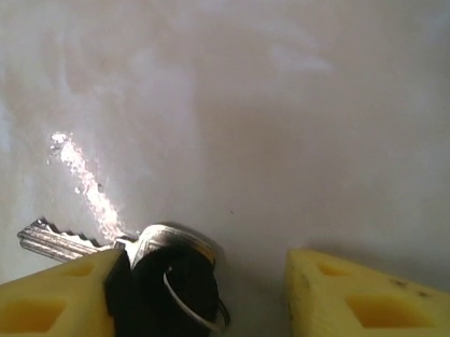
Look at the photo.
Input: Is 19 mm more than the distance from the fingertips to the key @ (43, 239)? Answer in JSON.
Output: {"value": false}
